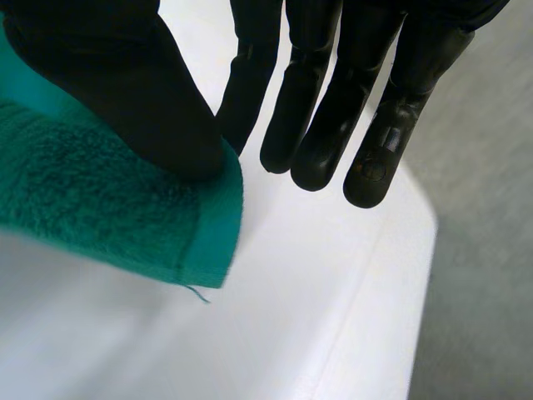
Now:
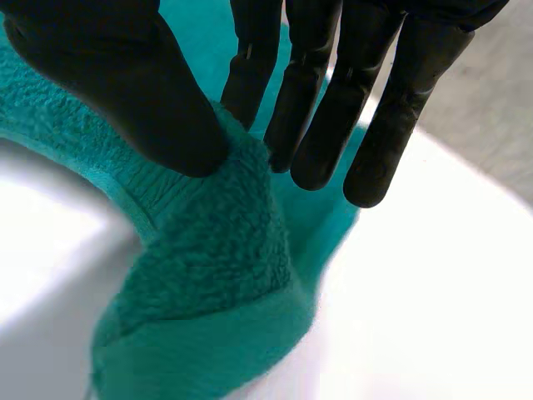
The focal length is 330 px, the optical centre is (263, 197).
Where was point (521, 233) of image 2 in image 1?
[407, 233]
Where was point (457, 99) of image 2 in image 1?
hidden
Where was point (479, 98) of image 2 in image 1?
[427, 117]
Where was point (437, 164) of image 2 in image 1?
hidden
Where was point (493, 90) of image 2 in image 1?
[439, 114]
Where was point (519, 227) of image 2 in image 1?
[408, 228]
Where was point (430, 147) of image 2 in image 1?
hidden
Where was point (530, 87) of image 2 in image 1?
[466, 123]
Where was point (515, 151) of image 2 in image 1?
[437, 169]
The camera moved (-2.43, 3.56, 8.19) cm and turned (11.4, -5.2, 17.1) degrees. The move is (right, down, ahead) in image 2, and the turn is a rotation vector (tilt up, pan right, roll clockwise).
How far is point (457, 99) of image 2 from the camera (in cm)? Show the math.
In image 1: hidden, so can't triangulate
Depth by eye: about 51.3 cm
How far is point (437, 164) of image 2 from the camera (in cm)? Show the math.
In image 1: hidden, so can't triangulate
Depth by eye: about 45.4 cm
